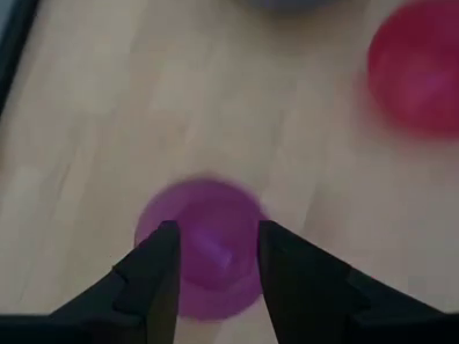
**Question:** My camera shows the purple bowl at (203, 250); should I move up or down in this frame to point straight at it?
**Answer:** Down.

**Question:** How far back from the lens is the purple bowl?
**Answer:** 36.1 centimetres.

